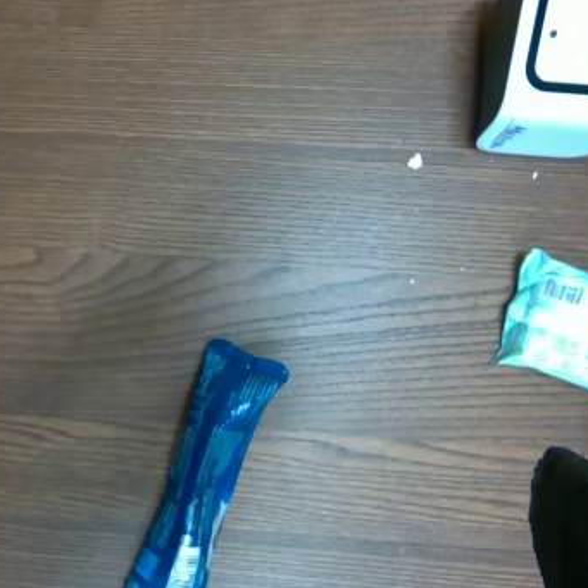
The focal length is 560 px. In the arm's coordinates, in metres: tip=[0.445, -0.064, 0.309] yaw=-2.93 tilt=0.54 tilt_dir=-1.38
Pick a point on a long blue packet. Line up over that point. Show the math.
Long blue packet: pixel (243, 380)
Spot straight below the gripper: (221, 368)
Offset right in the image ≈ 0.016 m
Offset up in the image ≈ -0.007 m
Image right, in the arm's axes = (cos(yaw), sin(yaw)) = (cos(-2.93), sin(-2.93)) = (-0.978, -0.210)
Image up, in the arm's axes = (-sin(yaw), cos(yaw)) = (0.210, -0.978)
Move = offset right * image right + offset up * image up = 0.016 * (-0.978, -0.210) + (-0.007) * (0.210, -0.978) = (-0.017, 0.003) m
Goal = tip + move = (0.445, -0.064) + (-0.017, 0.003) = (0.428, -0.061) m
Distance to move = sqrt((-0.017)^2 + 0.003^2) = 0.017 m
Lined up to begin with (within 0.02 m)? 0.017 < 0.02, so yes
